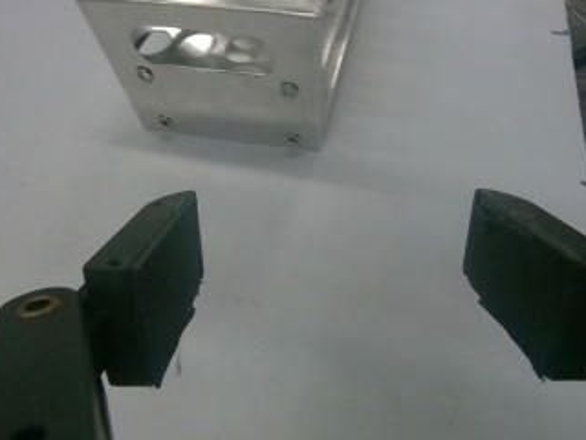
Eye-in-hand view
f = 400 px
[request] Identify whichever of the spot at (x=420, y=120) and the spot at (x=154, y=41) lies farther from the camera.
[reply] spot at (x=420, y=120)
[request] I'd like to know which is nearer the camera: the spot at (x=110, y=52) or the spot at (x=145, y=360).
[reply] spot at (x=145, y=360)
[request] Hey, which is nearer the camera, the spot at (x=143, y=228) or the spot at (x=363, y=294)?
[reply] spot at (x=143, y=228)
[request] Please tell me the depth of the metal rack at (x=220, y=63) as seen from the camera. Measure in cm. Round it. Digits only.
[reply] 17
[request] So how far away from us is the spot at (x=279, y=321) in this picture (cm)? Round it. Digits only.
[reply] 16
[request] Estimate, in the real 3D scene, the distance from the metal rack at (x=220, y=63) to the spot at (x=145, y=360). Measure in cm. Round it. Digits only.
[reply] 14
